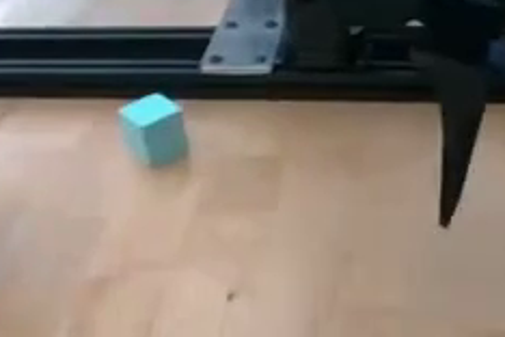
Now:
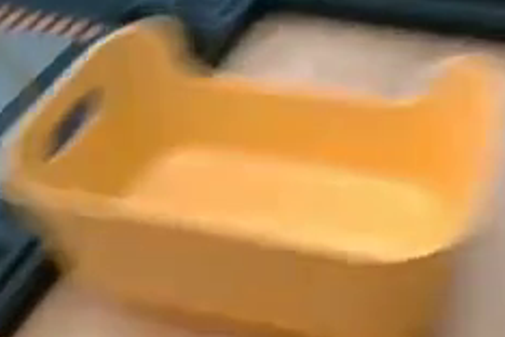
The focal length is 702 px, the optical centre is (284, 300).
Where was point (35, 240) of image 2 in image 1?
out of view
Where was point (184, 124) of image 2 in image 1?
out of view
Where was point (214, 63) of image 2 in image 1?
out of view
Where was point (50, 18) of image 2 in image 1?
out of view
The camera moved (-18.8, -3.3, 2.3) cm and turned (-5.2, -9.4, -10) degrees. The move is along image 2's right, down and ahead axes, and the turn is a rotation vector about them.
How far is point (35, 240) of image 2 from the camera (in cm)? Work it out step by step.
In image 1: out of view, so can't triangulate
Estimated depth ≈ 35.4 cm
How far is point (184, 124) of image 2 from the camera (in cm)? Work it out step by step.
In image 1: out of view, so can't triangulate
Estimated depth ≈ 40.1 cm
